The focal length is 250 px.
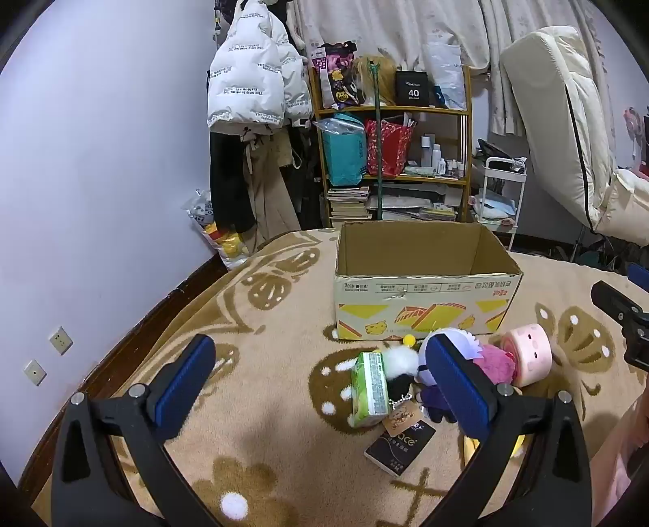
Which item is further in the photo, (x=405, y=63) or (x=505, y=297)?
(x=405, y=63)

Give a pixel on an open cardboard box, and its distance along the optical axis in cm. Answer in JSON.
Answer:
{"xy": [426, 295], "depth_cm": 26.8}

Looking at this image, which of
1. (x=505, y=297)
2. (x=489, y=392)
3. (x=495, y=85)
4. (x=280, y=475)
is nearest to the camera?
(x=489, y=392)

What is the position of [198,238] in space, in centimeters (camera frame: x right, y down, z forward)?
(-63.3, -13.4, 117.5)

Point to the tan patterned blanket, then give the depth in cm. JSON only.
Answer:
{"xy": [264, 425], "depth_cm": 23.9}

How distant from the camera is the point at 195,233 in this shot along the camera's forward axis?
115.0 cm

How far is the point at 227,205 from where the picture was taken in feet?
3.362

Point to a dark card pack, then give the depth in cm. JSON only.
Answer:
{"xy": [400, 446], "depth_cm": 18.9}

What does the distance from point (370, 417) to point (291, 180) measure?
3.785 feet

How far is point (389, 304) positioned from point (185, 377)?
0.801ft

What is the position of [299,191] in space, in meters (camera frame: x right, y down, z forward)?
(-0.107, -0.370, 1.229)

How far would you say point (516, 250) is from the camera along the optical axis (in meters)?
1.141

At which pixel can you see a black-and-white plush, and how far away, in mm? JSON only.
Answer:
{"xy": [401, 365], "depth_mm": 246}

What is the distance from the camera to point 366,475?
182 millimetres

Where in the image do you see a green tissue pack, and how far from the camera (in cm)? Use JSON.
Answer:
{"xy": [369, 389], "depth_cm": 22.4}

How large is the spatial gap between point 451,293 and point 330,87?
1.004 metres

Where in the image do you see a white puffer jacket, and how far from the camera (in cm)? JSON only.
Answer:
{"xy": [252, 81], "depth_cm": 66.4}

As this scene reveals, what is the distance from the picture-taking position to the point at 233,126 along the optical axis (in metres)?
0.738

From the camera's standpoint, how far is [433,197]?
1.103m

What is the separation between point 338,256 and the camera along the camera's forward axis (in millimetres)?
307

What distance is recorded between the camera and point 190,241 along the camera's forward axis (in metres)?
1.131

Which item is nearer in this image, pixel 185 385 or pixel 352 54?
pixel 185 385

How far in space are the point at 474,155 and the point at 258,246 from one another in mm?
1106
